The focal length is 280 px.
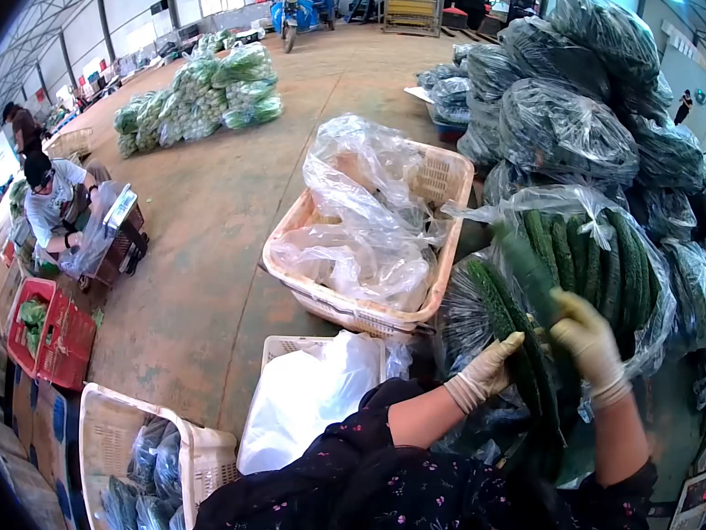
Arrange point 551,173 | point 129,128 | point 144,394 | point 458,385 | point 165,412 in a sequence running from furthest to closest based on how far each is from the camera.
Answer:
point 129,128 → point 144,394 → point 551,173 → point 165,412 → point 458,385

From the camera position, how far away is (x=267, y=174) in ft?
4.631

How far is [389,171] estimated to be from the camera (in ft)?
3.134

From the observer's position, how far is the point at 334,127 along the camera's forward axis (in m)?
0.876

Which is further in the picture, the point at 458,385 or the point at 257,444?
the point at 257,444

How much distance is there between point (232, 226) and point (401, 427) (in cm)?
119.7

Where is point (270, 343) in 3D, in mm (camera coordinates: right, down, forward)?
(-242, 229, 776)

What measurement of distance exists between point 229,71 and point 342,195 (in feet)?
5.035

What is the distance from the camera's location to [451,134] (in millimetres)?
1534

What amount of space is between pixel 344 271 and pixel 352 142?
0.504 m

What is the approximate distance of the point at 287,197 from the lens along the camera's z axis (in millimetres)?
1342

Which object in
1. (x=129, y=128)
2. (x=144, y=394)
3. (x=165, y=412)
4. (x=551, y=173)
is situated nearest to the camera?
(x=165, y=412)

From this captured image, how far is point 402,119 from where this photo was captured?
1.764 meters

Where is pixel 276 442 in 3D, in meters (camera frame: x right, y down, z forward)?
(-0.208, 0.460, 0.607)

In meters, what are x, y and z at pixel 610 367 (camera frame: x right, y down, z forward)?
(0.304, 0.127, 0.214)

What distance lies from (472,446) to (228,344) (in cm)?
88.2

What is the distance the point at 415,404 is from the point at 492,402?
364mm

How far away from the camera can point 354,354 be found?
27.55 inches

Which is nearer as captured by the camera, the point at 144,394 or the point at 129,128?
the point at 144,394

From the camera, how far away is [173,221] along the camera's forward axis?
127.8cm

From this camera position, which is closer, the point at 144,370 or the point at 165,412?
the point at 165,412

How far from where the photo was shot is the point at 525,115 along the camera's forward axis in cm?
57.1

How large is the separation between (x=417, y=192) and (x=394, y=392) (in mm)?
893
